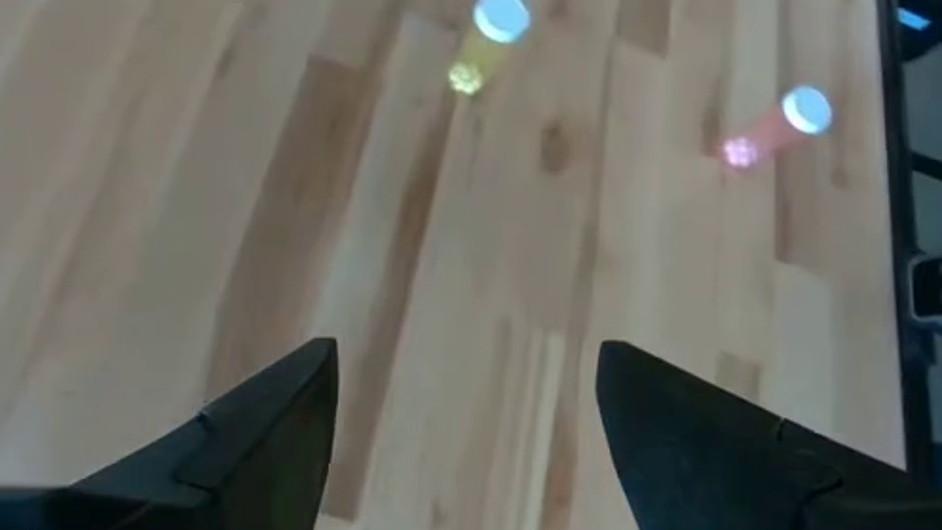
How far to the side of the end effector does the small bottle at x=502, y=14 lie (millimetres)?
29 millimetres to the right
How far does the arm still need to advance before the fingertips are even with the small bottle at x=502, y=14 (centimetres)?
about 23.7 centimetres
